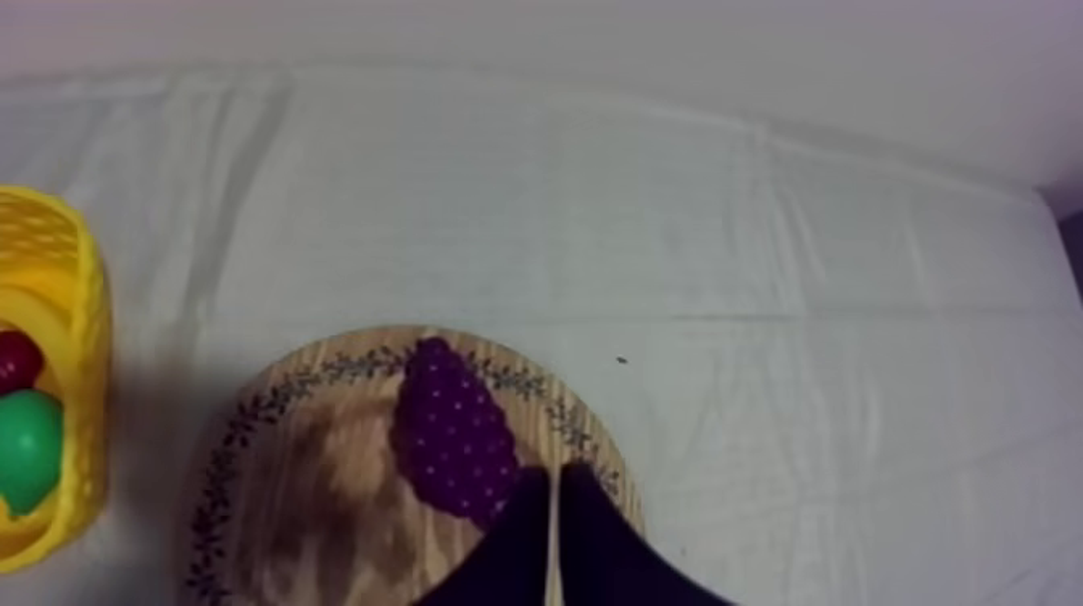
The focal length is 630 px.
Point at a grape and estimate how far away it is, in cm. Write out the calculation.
Pixel: (453, 427)
Opposite edges: (398, 471), (498, 405)
Span in the image = sqrt((498 - 398)^2 + (471 - 405)^2) = 120 px
True span: about 8.8 cm
Distance from the camera = focal length * true span / span in the image = 630 * 8.8 / 120 = 46.2 cm
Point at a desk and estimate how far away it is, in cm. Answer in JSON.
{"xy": [775, 242], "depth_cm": 59.3}
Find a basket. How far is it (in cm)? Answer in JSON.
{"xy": [82, 308], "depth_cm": 29.2}
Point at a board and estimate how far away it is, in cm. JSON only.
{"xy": [307, 500], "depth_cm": 40.5}
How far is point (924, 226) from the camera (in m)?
0.677
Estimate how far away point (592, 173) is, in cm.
57.6
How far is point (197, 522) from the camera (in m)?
0.367
